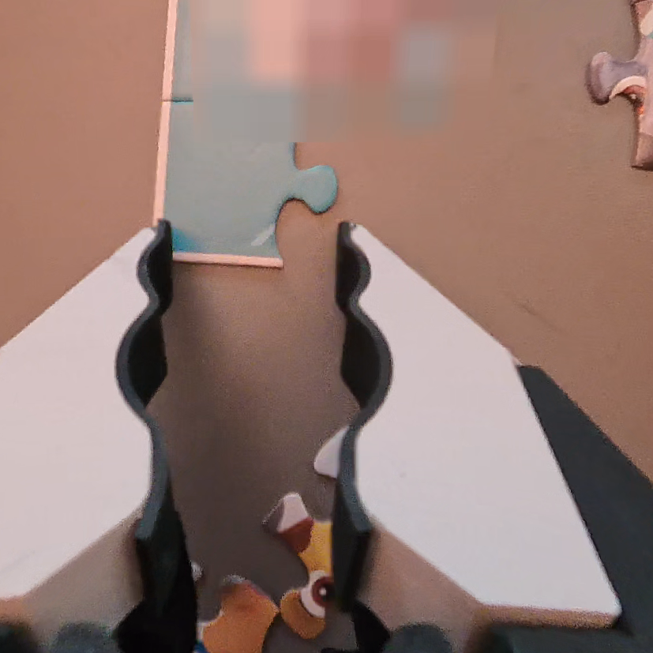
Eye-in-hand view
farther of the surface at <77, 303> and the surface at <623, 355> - The surface at <623, 355>
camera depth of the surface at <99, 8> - 5.8 inches
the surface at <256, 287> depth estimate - 6.0 inches
